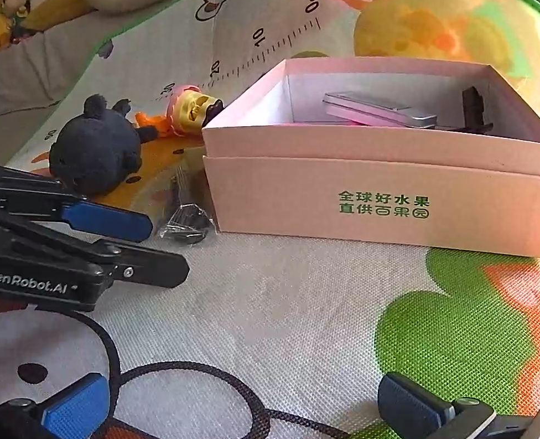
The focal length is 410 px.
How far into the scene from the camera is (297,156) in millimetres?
212

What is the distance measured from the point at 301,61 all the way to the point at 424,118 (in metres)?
0.131

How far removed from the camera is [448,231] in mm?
208

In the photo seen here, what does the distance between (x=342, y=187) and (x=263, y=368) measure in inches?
3.97

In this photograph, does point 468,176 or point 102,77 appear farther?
point 102,77

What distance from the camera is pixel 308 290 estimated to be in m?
0.201

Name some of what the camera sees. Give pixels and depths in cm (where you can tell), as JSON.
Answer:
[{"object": "black cable", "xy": [190, 224]}, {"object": "open pink box", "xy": [381, 199], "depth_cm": 21.0}]

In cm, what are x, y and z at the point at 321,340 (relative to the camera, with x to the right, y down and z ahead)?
(2.3, 5.2, 17.4)

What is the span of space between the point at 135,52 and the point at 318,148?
72.1 cm

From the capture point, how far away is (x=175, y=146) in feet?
1.322

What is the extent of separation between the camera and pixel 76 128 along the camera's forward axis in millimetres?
293

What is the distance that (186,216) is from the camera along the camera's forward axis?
0.266 m

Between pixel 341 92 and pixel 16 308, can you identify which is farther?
pixel 341 92

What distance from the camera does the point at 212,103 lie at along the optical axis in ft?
1.295

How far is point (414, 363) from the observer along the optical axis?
0.512ft

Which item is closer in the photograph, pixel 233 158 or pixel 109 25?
pixel 233 158

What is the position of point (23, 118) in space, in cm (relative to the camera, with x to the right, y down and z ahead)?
(-82.6, -37.3, 120.3)

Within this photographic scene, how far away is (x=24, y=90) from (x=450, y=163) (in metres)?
1.644
